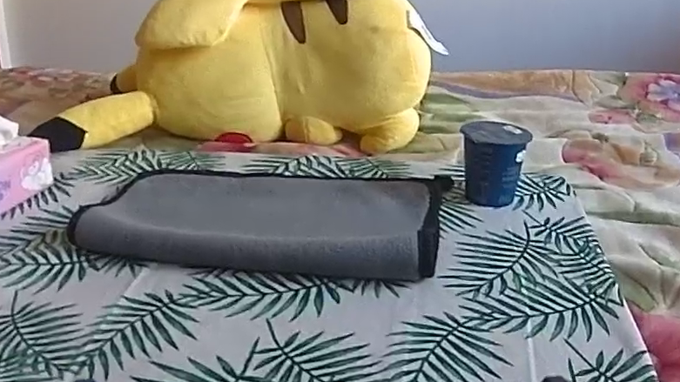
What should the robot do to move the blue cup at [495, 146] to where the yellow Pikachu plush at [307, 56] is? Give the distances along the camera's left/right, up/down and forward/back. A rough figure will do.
Left 17 centimetres, up 14 centimetres and forward 21 centimetres.
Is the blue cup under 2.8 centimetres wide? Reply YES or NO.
NO.
